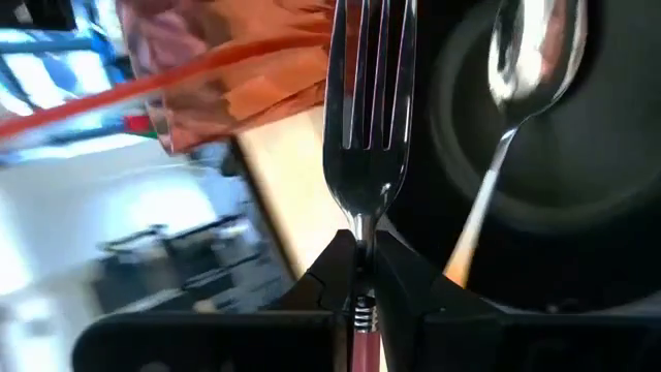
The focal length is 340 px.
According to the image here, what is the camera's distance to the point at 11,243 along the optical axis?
2.244m

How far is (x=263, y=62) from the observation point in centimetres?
18.0

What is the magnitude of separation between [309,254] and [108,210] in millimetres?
2621

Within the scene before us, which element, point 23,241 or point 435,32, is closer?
point 435,32

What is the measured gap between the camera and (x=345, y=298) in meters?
0.065

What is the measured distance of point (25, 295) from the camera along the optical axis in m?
2.223

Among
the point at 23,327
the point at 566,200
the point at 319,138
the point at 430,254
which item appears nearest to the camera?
the point at 566,200

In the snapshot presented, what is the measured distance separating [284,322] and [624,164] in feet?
0.589

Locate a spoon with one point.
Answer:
[527,63]

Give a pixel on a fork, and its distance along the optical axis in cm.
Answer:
(367,92), 10.1 cm

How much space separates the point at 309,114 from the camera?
0.374m

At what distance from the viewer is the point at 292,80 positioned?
0.194m

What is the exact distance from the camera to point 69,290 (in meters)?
2.327

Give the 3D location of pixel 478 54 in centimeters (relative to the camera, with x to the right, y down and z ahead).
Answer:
(8.1, -7.5, 18.5)

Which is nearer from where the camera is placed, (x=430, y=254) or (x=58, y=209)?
(x=430, y=254)

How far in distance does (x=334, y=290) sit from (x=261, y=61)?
147 mm

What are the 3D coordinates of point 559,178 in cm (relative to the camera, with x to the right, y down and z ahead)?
(11.9, -0.6, 17.5)

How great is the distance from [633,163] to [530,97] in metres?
0.052

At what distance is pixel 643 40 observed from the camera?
133 millimetres
